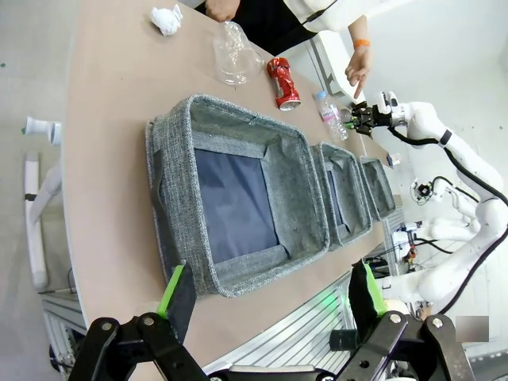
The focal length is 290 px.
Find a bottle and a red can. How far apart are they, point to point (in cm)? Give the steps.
Bottle: pixel (329, 110), depth ≈ 85.5 cm
Red can: pixel (286, 98), depth ≈ 63.0 cm
Offset in the image plane ≈ 16.4 cm
Depth offset = 85.5 - 63.0 = 22.5 cm
Straight-line distance = √(offset in the image plane² + depth offset²) = √(16.4² + 22.5²) = 27.8 cm
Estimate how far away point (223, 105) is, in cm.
33.4
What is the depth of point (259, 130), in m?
0.452
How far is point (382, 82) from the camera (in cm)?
360.9
